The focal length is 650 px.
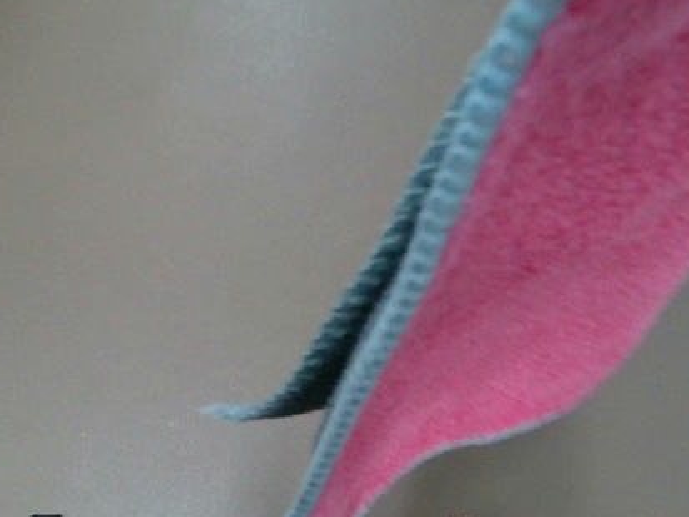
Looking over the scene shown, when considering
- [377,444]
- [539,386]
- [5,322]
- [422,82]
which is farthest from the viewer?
[422,82]

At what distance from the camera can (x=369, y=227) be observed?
0.407 m

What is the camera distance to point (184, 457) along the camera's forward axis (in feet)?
1.097

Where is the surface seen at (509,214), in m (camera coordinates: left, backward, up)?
(-0.043, -0.172, 0.011)

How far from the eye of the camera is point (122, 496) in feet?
1.057

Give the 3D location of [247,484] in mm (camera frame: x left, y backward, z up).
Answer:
(51, -332, -119)

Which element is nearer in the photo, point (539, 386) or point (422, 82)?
point (539, 386)

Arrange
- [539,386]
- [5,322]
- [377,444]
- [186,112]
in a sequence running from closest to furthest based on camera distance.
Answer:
[377,444] → [539,386] → [5,322] → [186,112]

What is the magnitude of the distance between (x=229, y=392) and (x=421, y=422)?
163 mm

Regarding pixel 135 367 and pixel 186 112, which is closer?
pixel 135 367

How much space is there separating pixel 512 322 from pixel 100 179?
29.6cm

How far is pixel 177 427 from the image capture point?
1.118ft

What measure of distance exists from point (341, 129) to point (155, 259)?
5.97 inches

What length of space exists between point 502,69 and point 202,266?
0.273m

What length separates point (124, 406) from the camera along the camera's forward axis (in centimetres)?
34.3

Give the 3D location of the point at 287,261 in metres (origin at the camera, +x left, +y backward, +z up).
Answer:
(0.035, -0.391, -0.002)

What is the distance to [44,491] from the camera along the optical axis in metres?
0.319

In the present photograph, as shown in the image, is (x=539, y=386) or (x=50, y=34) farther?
(x=50, y=34)

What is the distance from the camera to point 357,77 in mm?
460

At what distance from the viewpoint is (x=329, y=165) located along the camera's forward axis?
42.5 cm

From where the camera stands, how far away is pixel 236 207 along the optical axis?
40.5 centimetres

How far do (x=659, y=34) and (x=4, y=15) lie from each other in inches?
17.94

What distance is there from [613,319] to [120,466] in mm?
250
